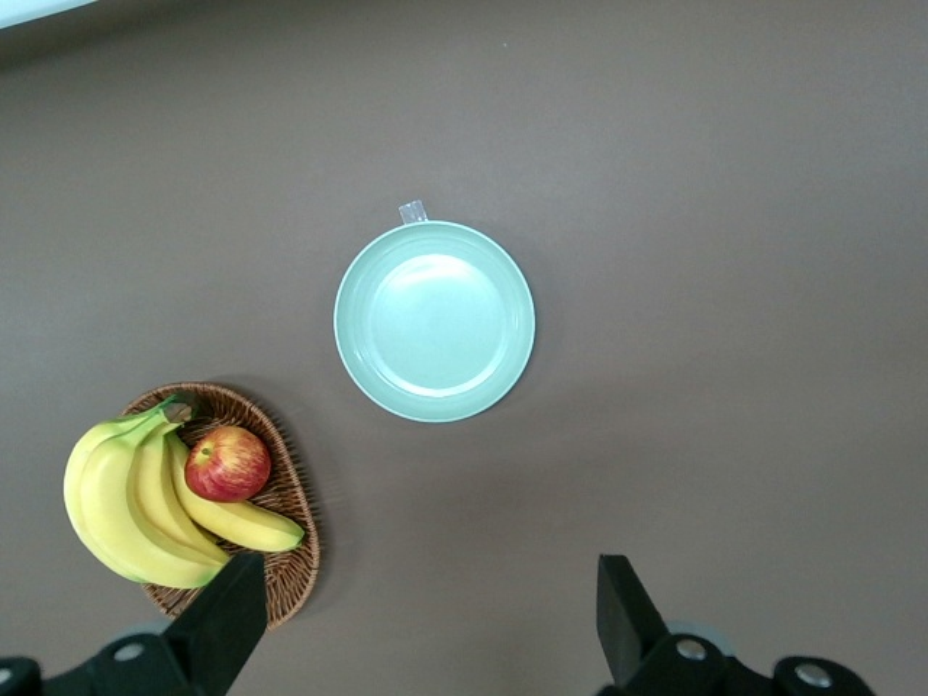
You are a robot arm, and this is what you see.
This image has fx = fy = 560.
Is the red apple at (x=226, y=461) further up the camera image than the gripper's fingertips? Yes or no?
Yes.
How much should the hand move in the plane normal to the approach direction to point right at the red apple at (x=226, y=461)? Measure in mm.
The gripper should go 220 millimeters left and 72 millimeters down.
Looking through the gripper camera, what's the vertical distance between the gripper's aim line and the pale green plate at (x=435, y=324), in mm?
Just 57 millimeters up.
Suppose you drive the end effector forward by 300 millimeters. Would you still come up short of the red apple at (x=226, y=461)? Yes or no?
Yes.
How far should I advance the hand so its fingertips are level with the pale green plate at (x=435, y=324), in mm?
413 millimeters forward.
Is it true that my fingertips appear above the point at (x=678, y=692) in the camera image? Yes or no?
Yes.
